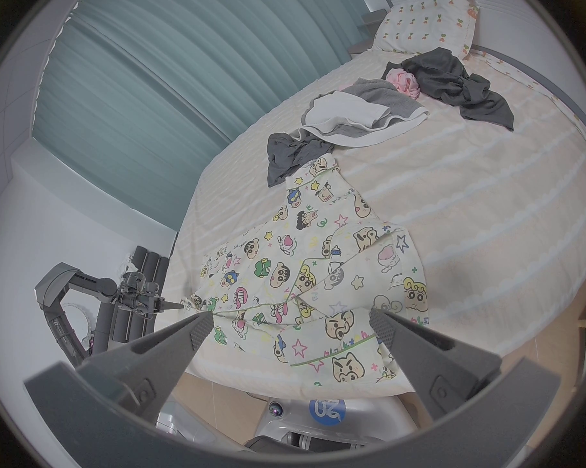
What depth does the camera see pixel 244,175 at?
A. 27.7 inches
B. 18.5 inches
A
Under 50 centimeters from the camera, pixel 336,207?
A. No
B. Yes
B
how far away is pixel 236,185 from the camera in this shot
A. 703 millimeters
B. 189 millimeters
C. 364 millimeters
A
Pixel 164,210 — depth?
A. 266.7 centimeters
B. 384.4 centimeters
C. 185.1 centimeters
C
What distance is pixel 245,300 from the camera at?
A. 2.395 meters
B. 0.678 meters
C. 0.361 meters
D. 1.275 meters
C
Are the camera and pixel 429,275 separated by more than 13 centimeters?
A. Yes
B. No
A
